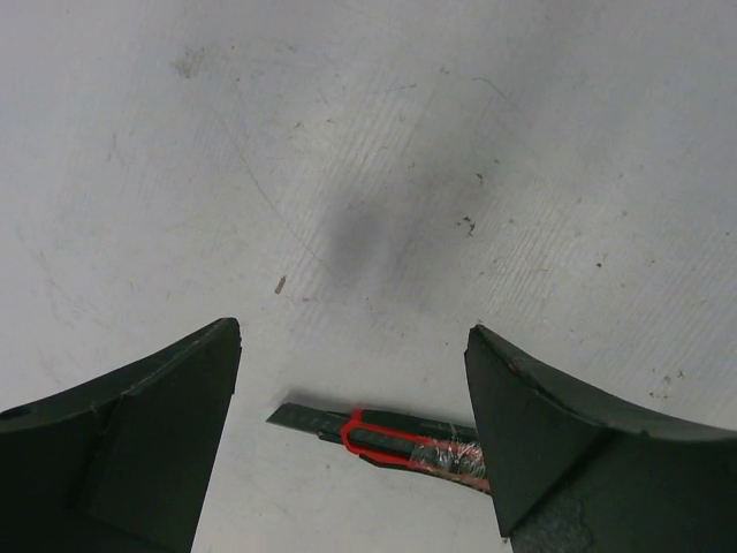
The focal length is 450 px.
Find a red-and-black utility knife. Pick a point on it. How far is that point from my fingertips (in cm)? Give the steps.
Where the fingertips would meet: at (350, 333), depth ≈ 14.9 cm
Red-and-black utility knife: at (393, 440), depth ≈ 26.4 cm
Forward = object depth - fingertip depth = 26.4 - 14.9 = 11.5 cm
Right of the fingertips ≈ 2.1 cm
Down from the fingertips ≈ 7.6 cm
Total distance = √(forward² + right² + down²) = √(11.5² + 2.1² + 7.6²) = 13.9 cm
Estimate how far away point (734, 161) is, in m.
0.229
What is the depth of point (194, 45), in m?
0.238
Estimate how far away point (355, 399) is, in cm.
27.9
